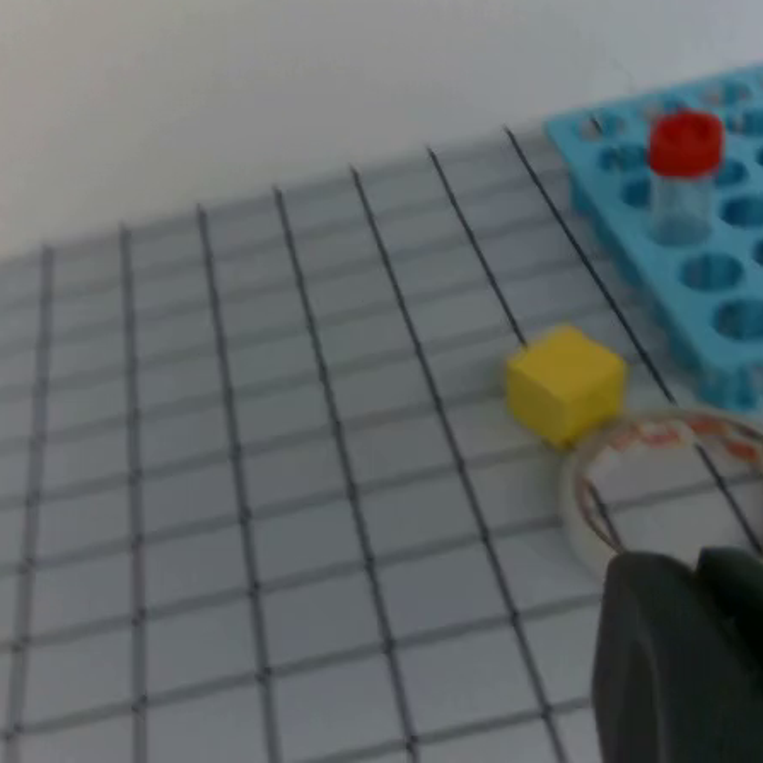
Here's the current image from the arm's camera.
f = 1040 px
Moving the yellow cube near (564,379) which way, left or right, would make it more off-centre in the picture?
Right.
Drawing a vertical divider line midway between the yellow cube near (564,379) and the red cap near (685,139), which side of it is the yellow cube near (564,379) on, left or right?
Left.
